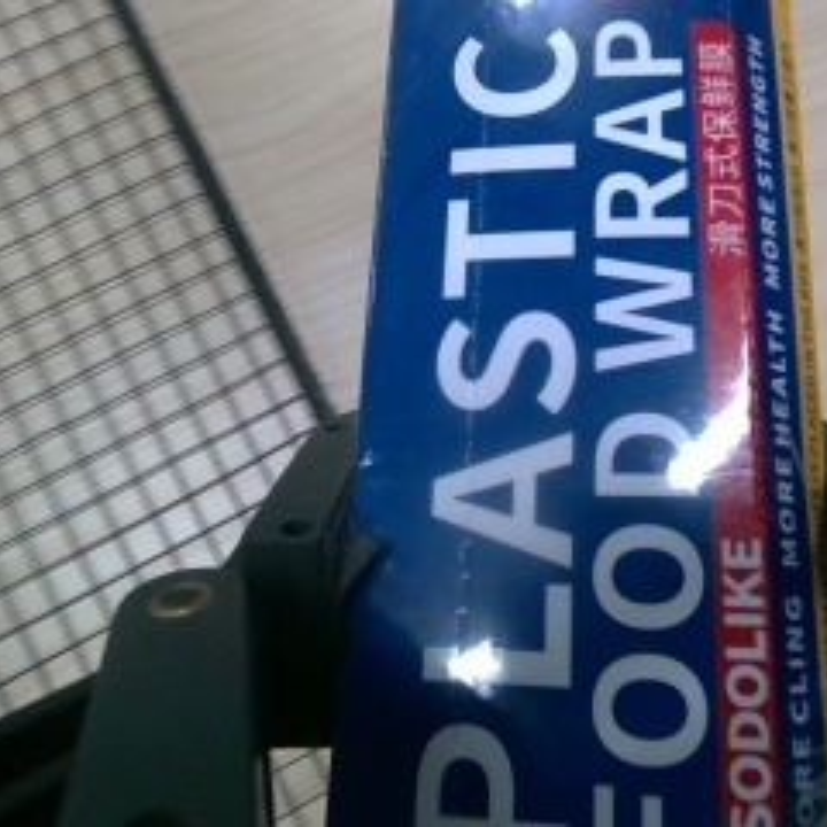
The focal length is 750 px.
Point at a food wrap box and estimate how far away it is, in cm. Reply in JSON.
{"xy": [594, 680], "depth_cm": 7.2}
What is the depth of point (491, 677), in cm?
7.3
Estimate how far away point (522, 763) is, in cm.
7.1
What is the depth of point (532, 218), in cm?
8.5
